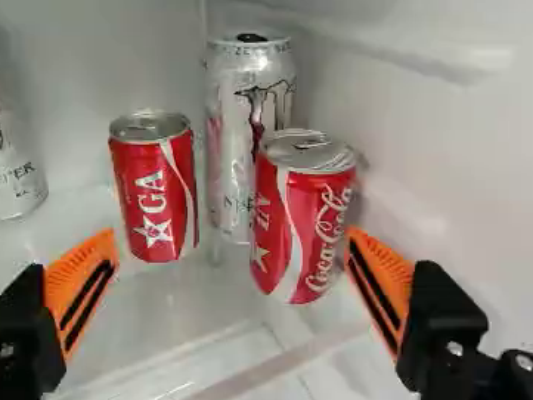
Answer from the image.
When shrinking the frame from the right edge only, which survives the crop longest, the tall silver-and-red can at <304, 167> or the red can at <149, 142>?
the red can
If the tall silver-and-red can at <304, 167> is nudged a bit to the right in the camera view, does the horizontal gap between it and the red can at <149, 142> shrink?
no
